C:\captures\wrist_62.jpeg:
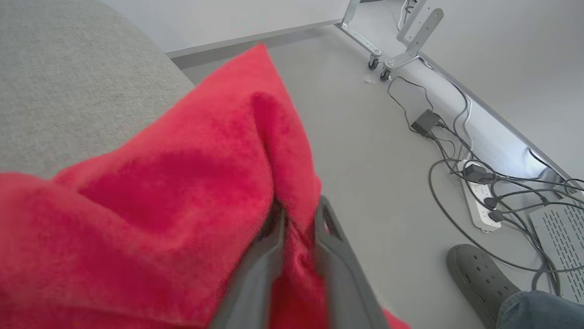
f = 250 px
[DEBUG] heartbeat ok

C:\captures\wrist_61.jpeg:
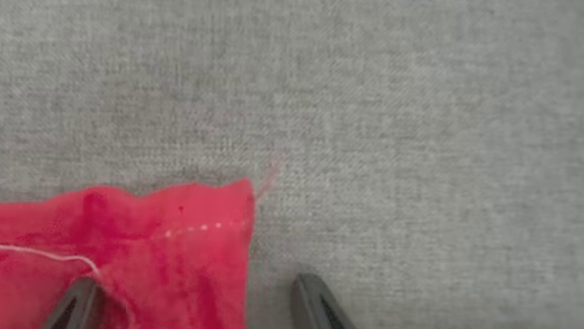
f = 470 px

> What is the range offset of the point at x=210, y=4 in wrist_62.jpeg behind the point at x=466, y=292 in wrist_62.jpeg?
103 millimeters.
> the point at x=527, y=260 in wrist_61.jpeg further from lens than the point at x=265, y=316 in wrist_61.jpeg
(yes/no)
Yes.
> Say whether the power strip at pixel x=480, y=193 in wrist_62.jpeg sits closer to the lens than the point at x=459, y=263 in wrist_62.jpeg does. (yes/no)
No.
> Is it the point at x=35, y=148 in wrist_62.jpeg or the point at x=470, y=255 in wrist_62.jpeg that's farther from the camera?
The point at x=470, y=255 in wrist_62.jpeg.
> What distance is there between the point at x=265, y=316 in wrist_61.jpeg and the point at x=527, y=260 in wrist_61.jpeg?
65 millimeters.
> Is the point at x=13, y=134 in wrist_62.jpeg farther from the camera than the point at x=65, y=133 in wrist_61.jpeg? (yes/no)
Yes.
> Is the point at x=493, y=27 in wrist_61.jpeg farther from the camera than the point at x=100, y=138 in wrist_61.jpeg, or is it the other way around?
The point at x=493, y=27 in wrist_61.jpeg.
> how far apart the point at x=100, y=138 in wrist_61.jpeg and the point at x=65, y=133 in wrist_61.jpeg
9 millimeters.
